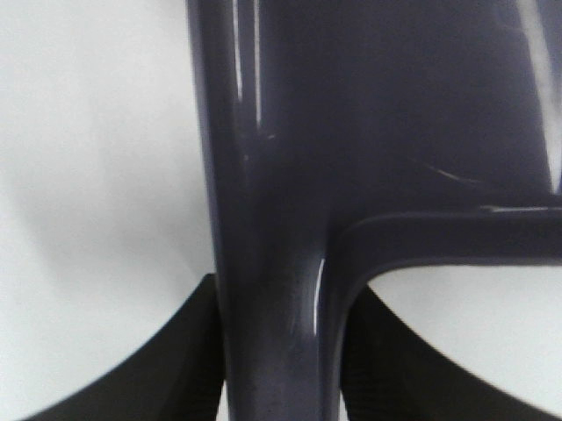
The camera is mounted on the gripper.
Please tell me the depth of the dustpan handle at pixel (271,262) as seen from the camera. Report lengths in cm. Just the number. 11.2
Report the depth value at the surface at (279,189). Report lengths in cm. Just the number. 10.6
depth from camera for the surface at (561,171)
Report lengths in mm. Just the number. 109
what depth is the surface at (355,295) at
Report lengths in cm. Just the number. 10.3
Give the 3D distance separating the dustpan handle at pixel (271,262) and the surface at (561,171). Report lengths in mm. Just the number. 76
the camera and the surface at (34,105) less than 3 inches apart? no
